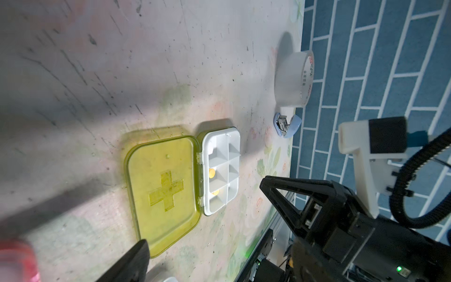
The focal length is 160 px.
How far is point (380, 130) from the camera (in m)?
0.14
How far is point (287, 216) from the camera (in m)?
0.19
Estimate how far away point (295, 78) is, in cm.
26.9
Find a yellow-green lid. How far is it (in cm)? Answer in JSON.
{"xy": [162, 166], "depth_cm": 14.4}
